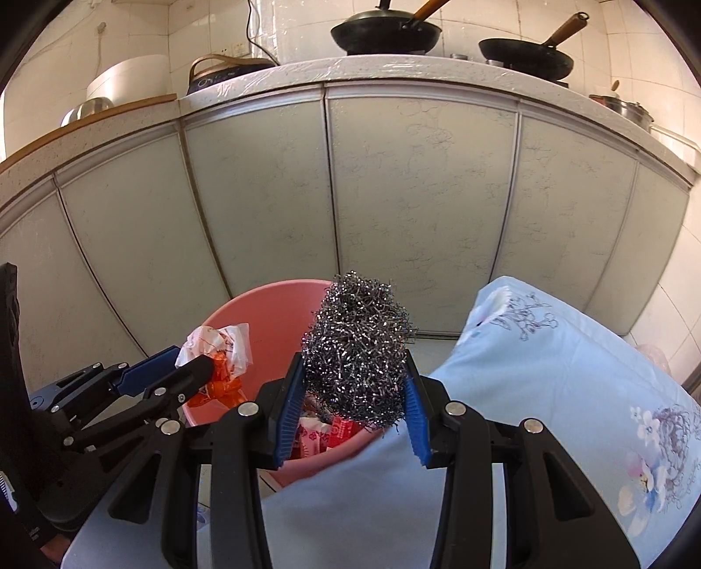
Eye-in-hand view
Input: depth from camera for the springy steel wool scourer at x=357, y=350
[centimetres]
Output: about 10.3cm
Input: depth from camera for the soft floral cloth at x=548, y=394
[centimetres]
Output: about 18.9cm
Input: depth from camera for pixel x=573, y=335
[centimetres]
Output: about 22.0cm
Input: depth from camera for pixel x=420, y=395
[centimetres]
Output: about 8.5cm
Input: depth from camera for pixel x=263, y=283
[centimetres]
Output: about 78.4cm
